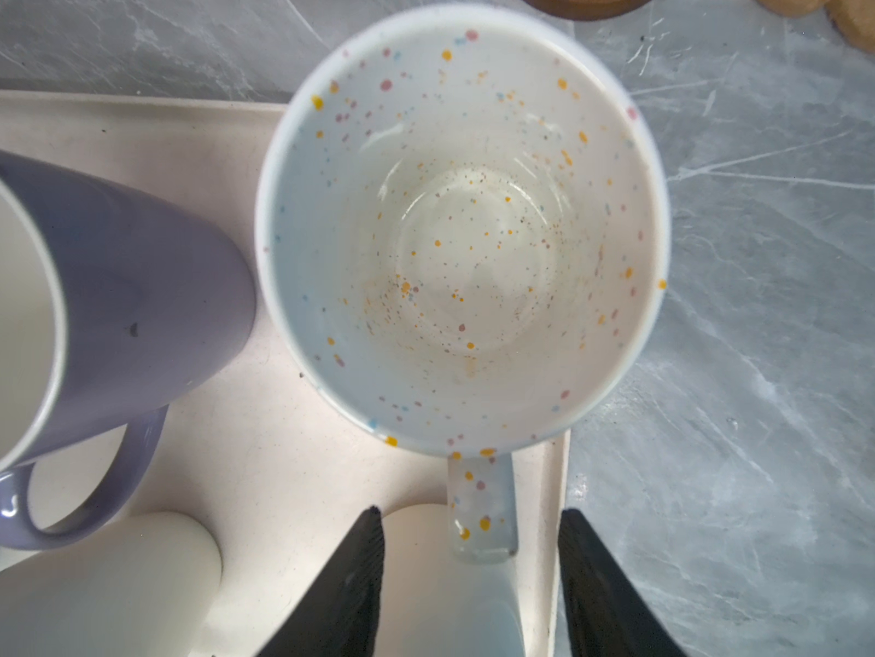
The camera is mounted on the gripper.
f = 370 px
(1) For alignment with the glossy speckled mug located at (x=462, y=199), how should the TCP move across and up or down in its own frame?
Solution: Left 0.4 centimetres / up 5.8 centimetres
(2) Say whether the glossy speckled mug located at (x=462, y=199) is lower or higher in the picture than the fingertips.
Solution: Higher
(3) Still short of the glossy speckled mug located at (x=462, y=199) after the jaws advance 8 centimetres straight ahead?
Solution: Yep
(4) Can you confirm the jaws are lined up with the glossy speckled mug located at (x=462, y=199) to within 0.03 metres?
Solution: Nope
